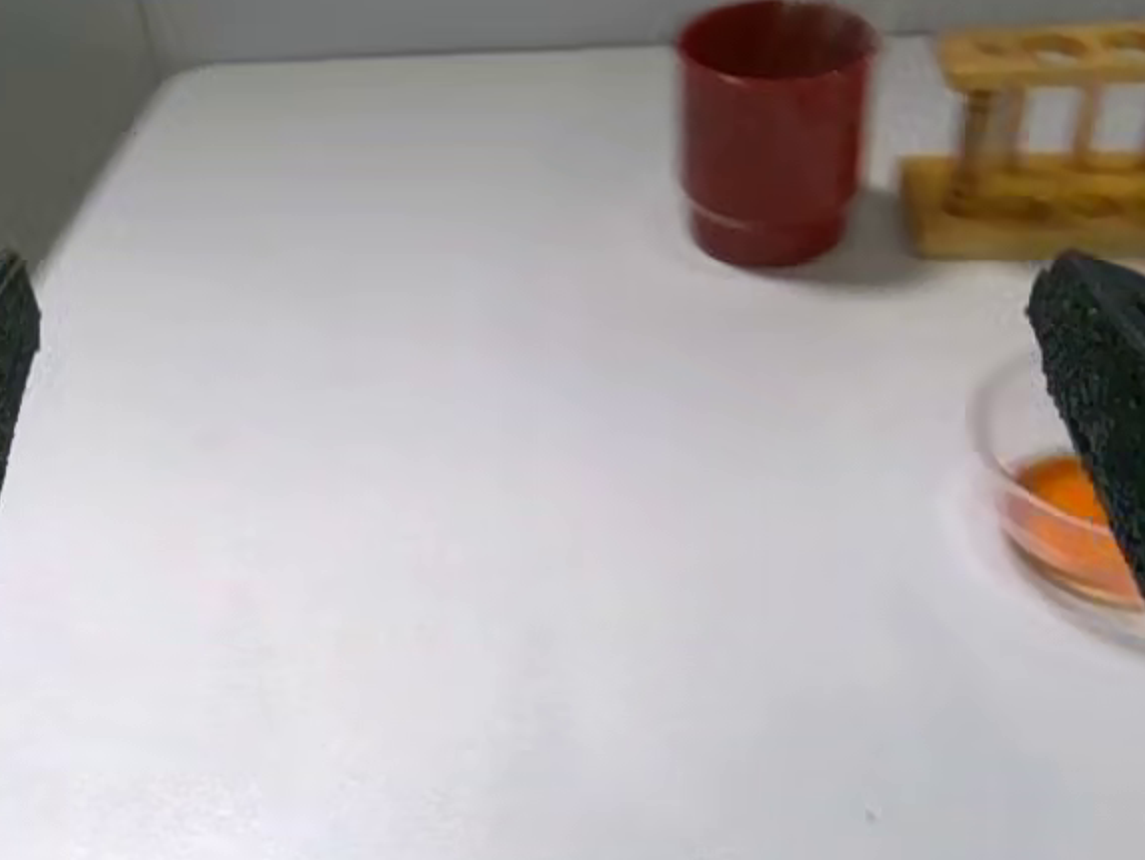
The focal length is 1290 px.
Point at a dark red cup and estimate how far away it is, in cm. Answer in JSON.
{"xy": [804, 153], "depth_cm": 50.2}
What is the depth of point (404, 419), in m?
0.486
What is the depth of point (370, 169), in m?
0.643
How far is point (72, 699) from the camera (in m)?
0.400
